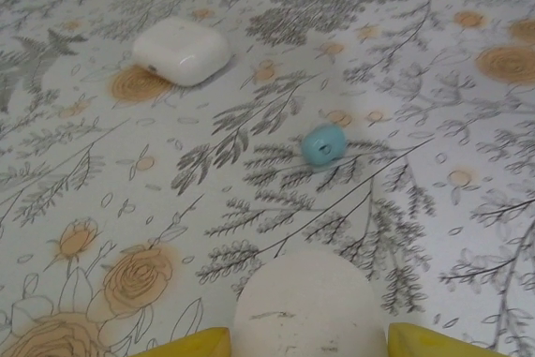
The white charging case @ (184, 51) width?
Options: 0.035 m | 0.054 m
0.054 m
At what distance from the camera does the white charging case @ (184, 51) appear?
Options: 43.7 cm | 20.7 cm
20.7 cm
